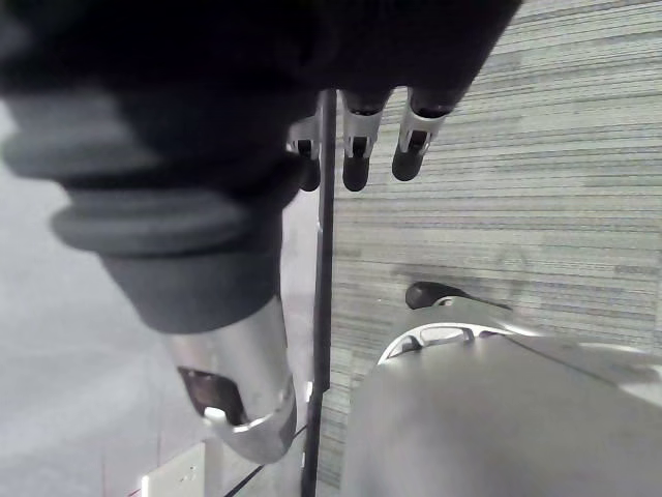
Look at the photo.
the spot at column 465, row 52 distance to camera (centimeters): 5.8
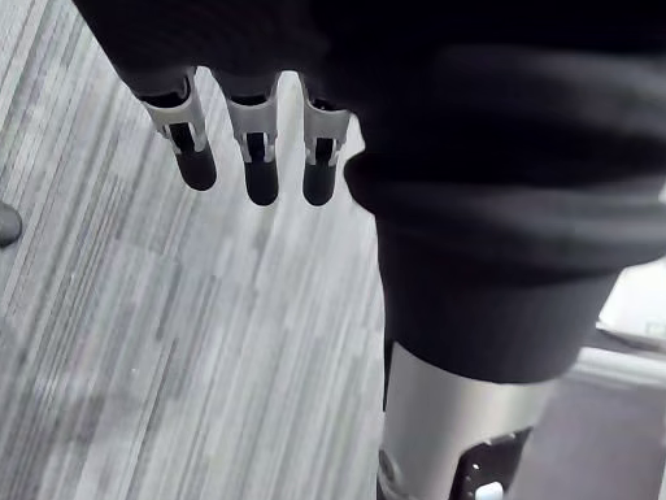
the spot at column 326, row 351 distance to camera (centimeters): 99.1
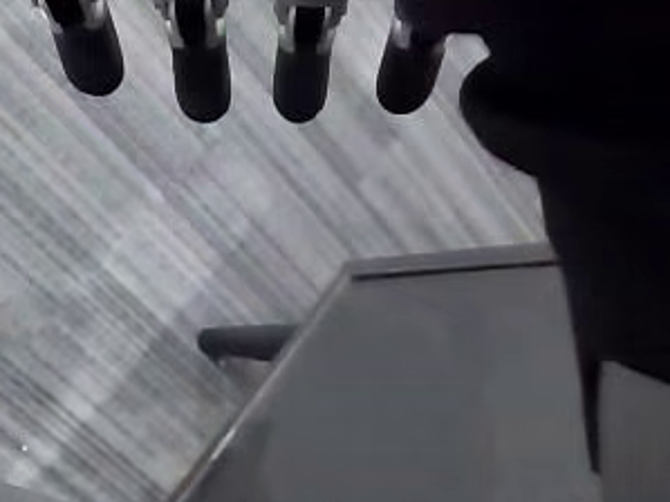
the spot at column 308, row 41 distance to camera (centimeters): 17.4
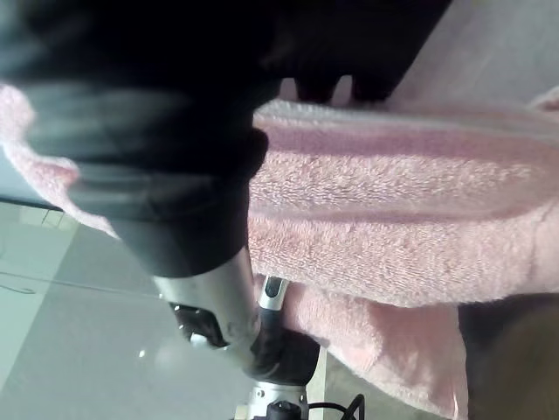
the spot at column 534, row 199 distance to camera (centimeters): 10.4
